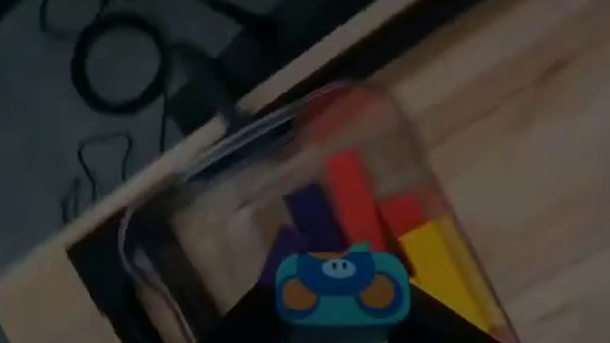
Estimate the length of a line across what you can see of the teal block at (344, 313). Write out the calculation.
Physical span ≈ 2.3 cm
Edge pixels: (284, 320), (408, 306)
Apparent span = sqrt((408 - 284)^2 + (320 - 306)^2) = 125 px
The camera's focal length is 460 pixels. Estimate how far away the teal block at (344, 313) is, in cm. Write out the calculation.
Distance from the camera = focal length * physical span / apparent span = 460 * 2.3 / 125 = 8.5 cm
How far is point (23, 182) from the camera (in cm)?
141.5
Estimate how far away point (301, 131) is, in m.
0.336
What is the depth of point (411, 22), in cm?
30.4
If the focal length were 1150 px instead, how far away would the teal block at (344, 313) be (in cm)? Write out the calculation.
Distance from the camera = focal length * physical span / apparent span = 1150 * 2.3 / 125 = 21.2 cm
